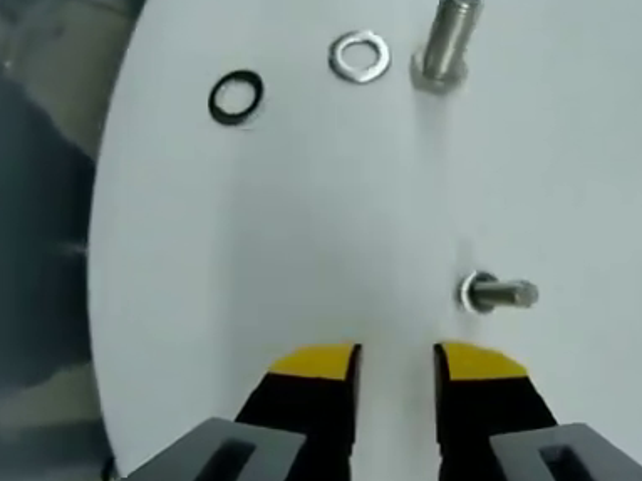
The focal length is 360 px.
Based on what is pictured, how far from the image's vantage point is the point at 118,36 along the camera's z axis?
248 millimetres

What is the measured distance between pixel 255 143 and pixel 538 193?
15.1 centimetres

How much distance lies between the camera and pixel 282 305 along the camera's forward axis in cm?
16.8

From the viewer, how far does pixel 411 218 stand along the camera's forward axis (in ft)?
0.543

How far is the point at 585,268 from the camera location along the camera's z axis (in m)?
0.151

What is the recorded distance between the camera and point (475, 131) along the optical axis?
0.166m

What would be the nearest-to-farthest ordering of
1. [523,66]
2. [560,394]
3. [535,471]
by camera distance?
[535,471]
[560,394]
[523,66]

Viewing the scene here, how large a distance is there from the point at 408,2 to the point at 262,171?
0.453 ft

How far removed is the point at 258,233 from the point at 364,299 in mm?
59

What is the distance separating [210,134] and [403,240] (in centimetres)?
11.6

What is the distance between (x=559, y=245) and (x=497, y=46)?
12.4 centimetres

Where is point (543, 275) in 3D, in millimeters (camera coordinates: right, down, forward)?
(111, 21, 154)

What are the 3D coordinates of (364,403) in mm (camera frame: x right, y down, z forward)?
(18, 79, 159)

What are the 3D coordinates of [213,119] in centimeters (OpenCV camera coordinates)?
(-6.1, -6.4, 18.4)

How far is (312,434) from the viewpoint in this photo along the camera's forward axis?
0.070m

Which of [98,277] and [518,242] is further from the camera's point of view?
[98,277]

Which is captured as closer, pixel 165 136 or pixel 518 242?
pixel 518 242

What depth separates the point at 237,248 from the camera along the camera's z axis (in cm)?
17.4

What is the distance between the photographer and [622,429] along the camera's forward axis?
0.136 m

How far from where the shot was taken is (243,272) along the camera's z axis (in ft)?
0.565

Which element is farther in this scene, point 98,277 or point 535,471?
point 98,277

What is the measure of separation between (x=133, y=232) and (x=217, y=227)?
54 mm

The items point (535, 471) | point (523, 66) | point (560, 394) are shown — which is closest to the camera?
point (535, 471)
